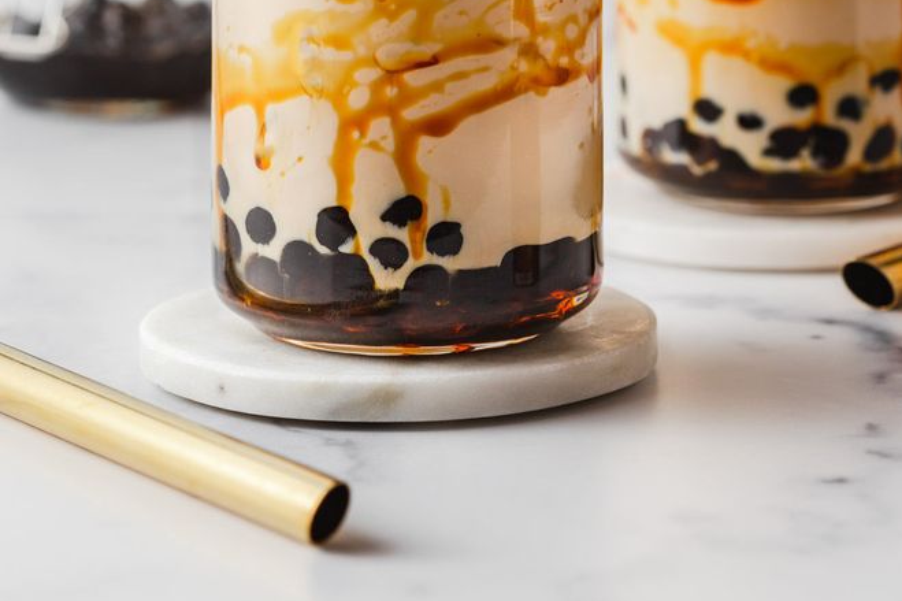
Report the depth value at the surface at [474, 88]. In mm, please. 561
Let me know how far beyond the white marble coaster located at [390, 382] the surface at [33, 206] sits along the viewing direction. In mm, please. 159
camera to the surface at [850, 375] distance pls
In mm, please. 598
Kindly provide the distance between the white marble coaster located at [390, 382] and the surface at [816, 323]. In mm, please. 107
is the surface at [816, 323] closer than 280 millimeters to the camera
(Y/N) N
